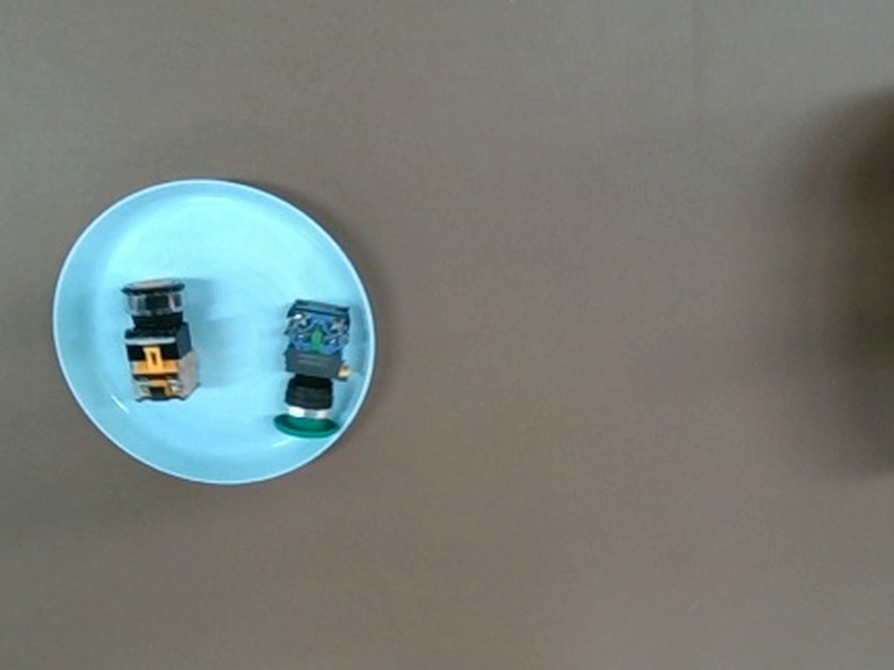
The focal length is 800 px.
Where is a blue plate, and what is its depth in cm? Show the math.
Position in the image: (249, 255)
Edge pixels: (79, 242), (349, 422)
Span in pixels = √((349 - 79)² + (422 - 242)²) = 324 px
Actual span ≈ 18.5 cm
Depth = focal length · actual span / span in pixels = 800 · 18.5 / 324 = 45.7 cm
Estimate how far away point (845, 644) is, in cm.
60.1
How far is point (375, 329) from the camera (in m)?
0.493
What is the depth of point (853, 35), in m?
0.456
